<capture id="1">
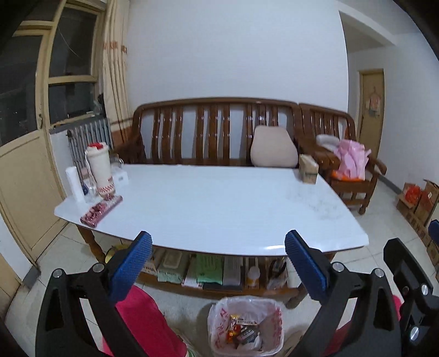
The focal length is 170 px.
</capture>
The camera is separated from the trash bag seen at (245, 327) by 49.5 centimeters.
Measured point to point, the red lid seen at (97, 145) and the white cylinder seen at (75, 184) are 17.8 centimeters apart.
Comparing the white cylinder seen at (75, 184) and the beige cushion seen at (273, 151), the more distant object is the beige cushion.
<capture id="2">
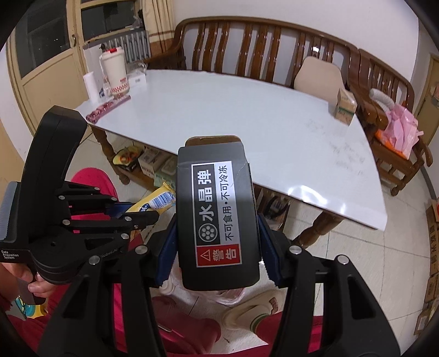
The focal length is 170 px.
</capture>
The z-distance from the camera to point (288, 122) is 37.5 centimeters.
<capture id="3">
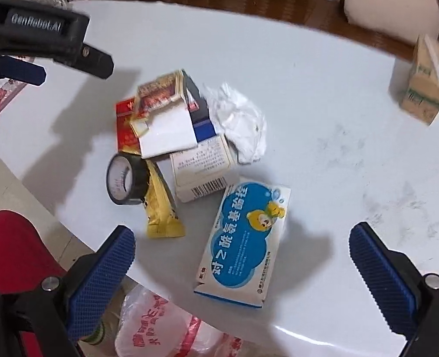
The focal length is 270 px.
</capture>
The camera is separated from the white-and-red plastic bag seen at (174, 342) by 58.8 centimeters.
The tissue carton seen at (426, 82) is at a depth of 24.0 centimeters.
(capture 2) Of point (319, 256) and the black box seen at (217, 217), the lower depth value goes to the black box seen at (217, 217).
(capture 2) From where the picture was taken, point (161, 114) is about 39.7 centimeters away.
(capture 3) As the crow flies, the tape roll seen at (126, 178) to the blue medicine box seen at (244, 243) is 13.2 centimeters.
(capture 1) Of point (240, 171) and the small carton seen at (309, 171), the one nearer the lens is the small carton seen at (309, 171).
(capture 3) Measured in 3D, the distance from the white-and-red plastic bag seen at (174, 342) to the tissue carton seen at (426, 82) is 74.2 centimeters.
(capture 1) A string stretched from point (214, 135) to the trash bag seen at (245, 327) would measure 147.4 centimeters.
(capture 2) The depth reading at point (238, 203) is 10.4 centimeters.
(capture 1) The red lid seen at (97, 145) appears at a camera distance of 45.0 centimeters.
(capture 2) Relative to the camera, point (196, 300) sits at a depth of 52.9 centimeters.
